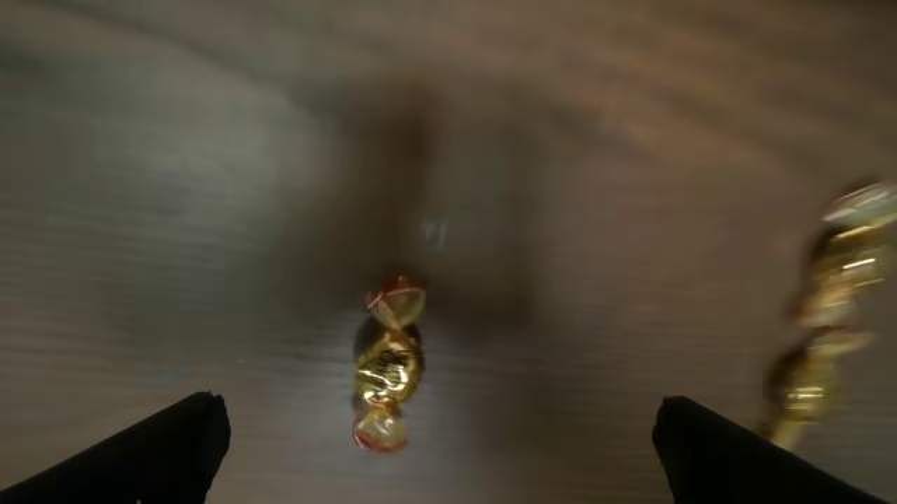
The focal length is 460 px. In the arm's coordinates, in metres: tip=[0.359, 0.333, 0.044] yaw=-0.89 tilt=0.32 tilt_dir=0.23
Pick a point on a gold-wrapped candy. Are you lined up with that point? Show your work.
Gold-wrapped candy: pixel (386, 367)
Where the gripper would land: (424, 310)
Offset right in the image ~ -0.013 m
Offset up in the image ~ -0.016 m
Image right, in the arm's axes = (cos(yaw), sin(yaw)) = (cos(-0.89), sin(-0.89)) = (0.629, -0.777)
Image up, in the arm's axes = (-sin(yaw), cos(yaw)) = (0.777, 0.629)
Move = offset right * image right + offset up * image up = -0.013 * (0.629, -0.777) + (-0.016) * (0.777, 0.629) = (-0.021, 0.000) m
New position = tip + move = (0.359, 0.333) + (-0.021, 0.000) = (0.338, 0.333) m
Length of the move = sqrt((-0.021)**2 + 0.000**2) = 0.021 m
Lined up (within 0.02 m)? 0.021 >= 0.02, so no
